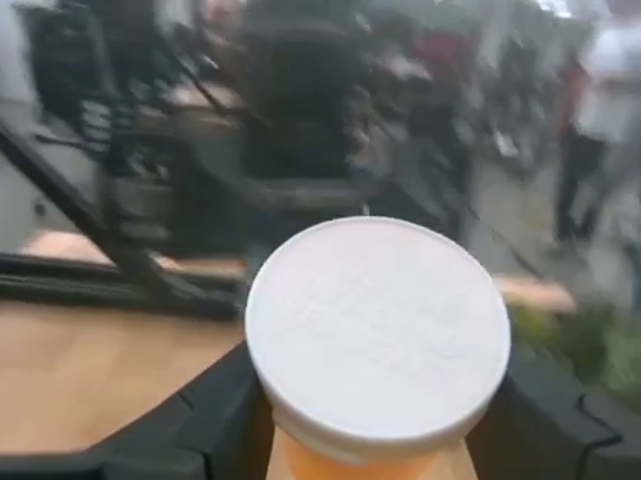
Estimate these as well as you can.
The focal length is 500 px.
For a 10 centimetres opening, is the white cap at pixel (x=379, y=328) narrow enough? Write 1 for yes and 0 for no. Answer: 1
